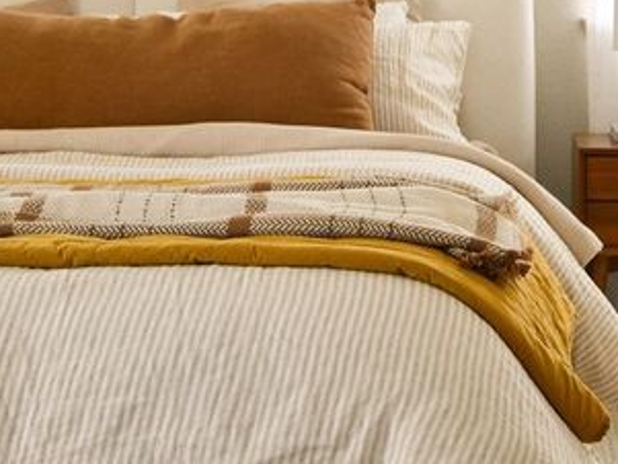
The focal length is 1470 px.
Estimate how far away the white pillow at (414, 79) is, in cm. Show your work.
Opposite edges: (402, 1), (402, 134)
Real size ~ 31.6 cm
Size in pixels = 134 - 1 = 133 px
Distance from the camera = focal length * real size / size in pixels = 1470 * 31.6 / 133 = 349.3 cm
